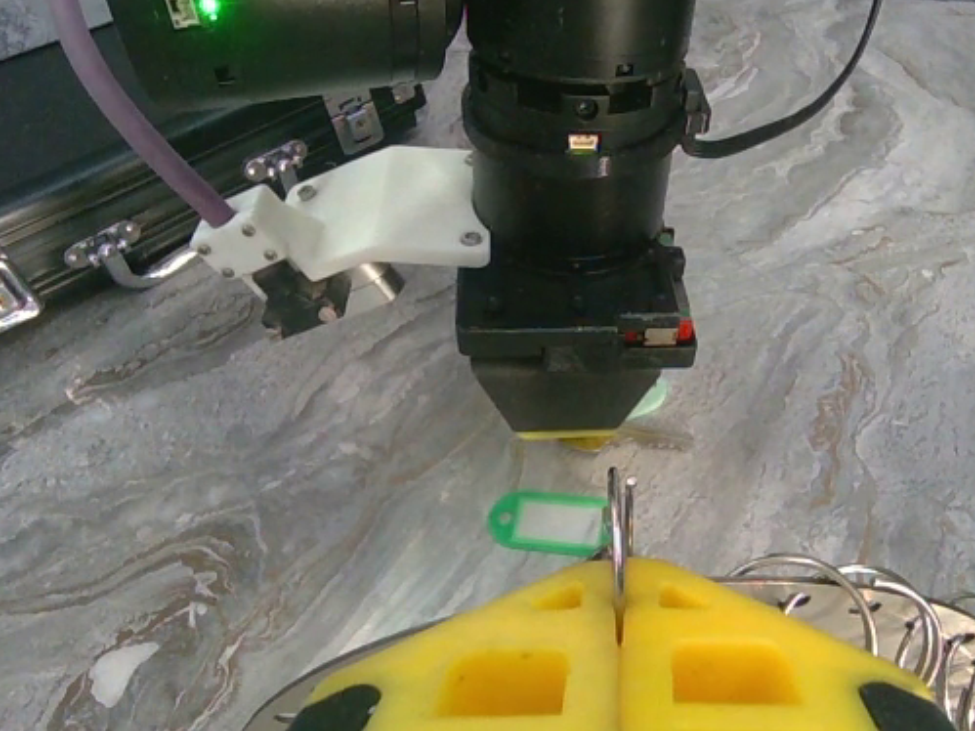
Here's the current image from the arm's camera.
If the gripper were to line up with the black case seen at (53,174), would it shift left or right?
Left
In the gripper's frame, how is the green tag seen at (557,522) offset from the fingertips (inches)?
Left: 0.8 in, then down: 4.5 in, then forward: 5.8 in
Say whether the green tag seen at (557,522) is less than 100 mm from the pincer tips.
Nope
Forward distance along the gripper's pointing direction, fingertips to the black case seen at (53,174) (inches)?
11.1 in
